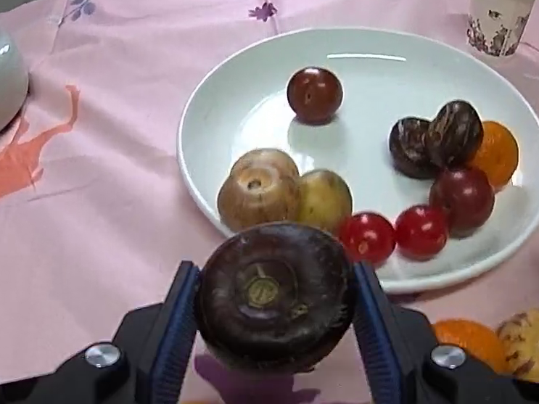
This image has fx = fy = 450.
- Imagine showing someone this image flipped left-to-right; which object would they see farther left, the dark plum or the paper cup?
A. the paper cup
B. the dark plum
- A.
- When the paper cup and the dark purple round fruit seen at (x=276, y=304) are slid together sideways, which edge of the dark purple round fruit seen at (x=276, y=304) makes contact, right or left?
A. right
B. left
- A.
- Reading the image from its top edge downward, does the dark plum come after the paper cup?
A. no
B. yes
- B.
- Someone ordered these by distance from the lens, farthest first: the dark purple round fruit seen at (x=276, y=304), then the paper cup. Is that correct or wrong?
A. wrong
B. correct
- A.
